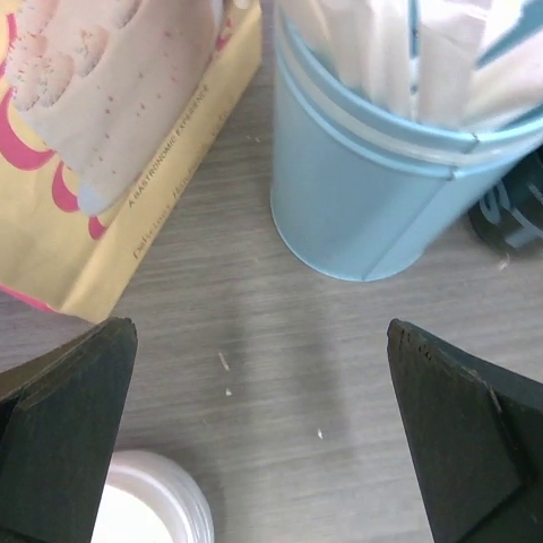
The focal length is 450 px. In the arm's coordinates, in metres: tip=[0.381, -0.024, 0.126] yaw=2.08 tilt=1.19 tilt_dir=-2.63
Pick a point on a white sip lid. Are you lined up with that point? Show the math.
White sip lid: at (152, 502)
Spot straight below the gripper: (265, 364)
Error right in the image ≈ -0.049 m
Error up in the image ≈ -0.064 m
Image right, in the arm's axes = (cos(yaw), sin(yaw)) = (cos(2.08), sin(2.08)) = (-0.487, 0.873)
Image up, in the arm's axes = (-sin(yaw), cos(yaw)) = (-0.873, -0.487)
Move = error right · image right + error up · image up = -0.049 · (-0.487, 0.873) + (-0.064) · (-0.873, -0.487) = (0.080, -0.012) m
Target = tip + move = (0.381, -0.024) + (0.080, -0.012) = (0.461, -0.036) m
Length of the move = √(0.080² + (-0.012)²) = 0.081 m
Lined up (within 0.02 m)? 0.081 ≥ 0.02, so no
